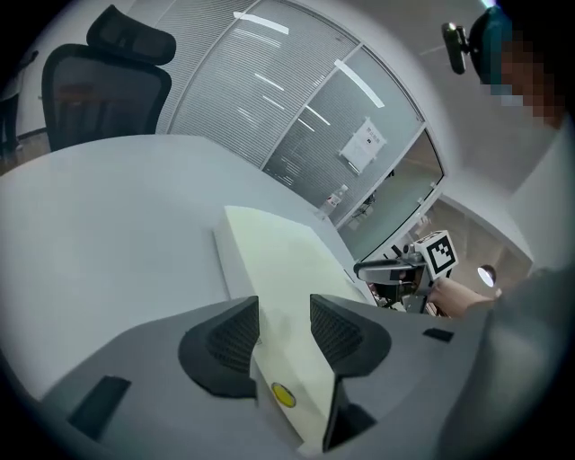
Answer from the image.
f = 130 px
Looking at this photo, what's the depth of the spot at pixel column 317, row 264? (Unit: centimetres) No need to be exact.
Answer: ~24 centimetres.
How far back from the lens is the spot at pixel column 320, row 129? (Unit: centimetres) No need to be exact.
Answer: ~107 centimetres.
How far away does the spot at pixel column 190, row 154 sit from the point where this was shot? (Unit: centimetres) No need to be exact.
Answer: ~38 centimetres.
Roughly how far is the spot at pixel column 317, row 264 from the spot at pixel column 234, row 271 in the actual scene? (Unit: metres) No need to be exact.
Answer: ~0.15 metres.
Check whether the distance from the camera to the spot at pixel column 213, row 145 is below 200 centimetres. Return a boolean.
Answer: True
